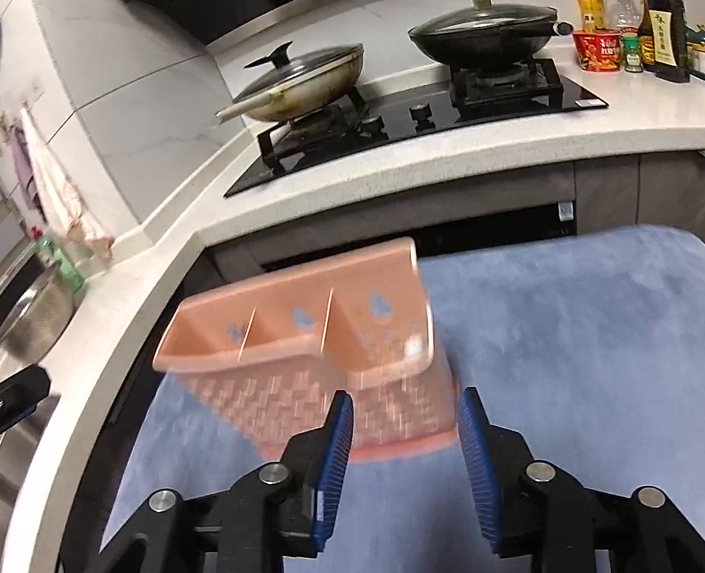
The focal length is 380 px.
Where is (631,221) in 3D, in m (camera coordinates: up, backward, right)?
(0.123, -0.519, 0.478)

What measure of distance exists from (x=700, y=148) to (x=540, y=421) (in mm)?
548

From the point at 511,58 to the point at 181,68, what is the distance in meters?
0.84

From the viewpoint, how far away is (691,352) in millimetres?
215

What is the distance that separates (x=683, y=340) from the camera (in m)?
0.23

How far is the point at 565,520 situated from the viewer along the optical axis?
0.173 feet

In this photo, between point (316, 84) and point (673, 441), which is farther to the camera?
point (316, 84)

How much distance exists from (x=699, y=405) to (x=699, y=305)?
0.11 meters

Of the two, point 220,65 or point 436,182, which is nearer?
point 436,182

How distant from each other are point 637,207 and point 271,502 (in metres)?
0.68

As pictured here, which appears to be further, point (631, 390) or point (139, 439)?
point (139, 439)

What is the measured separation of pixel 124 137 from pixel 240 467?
731mm

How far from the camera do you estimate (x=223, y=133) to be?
102.6 cm

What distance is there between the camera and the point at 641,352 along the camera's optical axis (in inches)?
9.48

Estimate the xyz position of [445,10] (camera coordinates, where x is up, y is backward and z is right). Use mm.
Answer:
(755, -799, 219)

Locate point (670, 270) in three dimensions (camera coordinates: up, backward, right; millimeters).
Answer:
(22, -280, 316)

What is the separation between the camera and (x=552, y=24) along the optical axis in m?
0.35

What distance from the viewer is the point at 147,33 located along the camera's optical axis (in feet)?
2.33

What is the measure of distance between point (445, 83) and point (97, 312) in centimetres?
97.5

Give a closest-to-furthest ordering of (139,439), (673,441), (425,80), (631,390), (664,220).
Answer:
(673,441) → (631,390) → (139,439) → (664,220) → (425,80)

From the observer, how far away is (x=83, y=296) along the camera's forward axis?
76.3cm

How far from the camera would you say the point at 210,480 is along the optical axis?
0.32 m

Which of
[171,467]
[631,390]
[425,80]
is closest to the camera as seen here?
[631,390]
